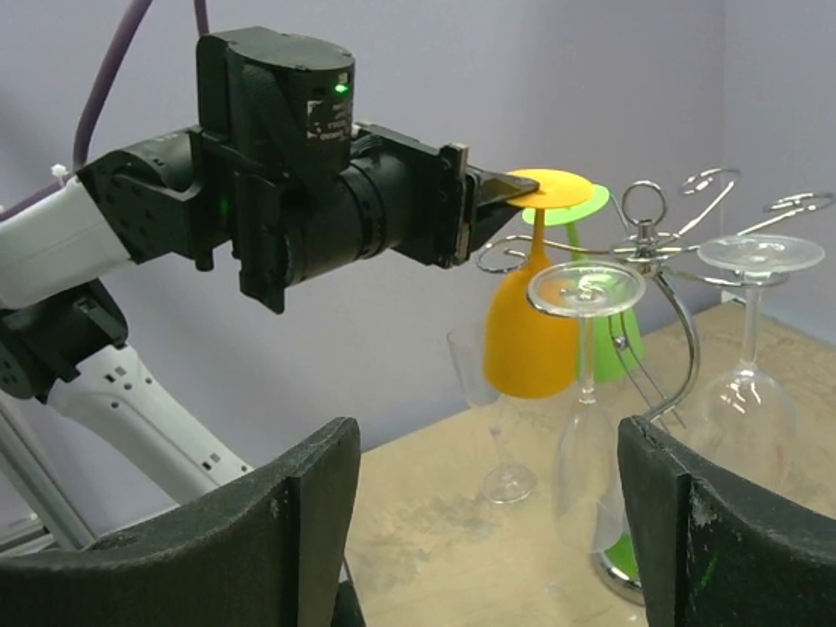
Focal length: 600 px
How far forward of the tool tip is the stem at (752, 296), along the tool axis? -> Approximately 169 mm.
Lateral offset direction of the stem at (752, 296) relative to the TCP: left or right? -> Right.
